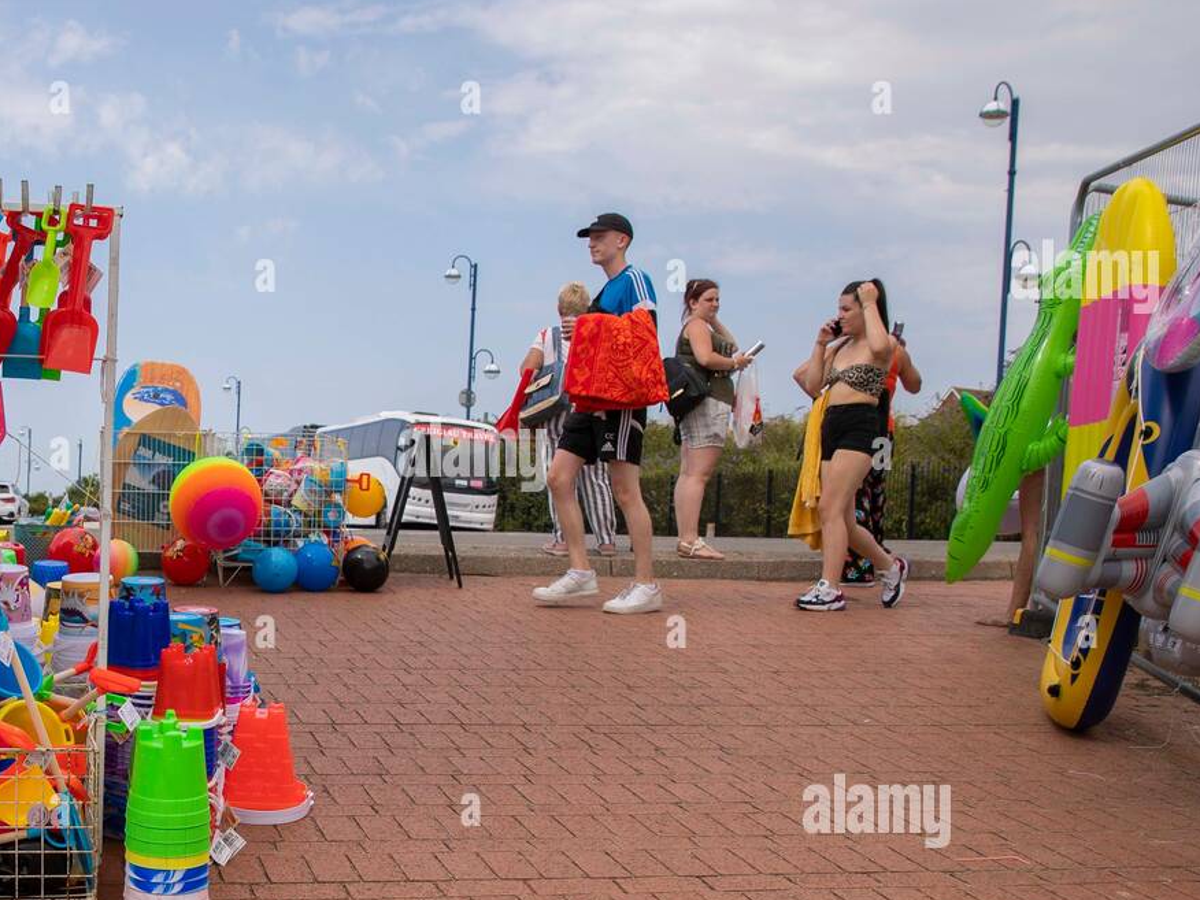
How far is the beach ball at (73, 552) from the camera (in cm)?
953.9
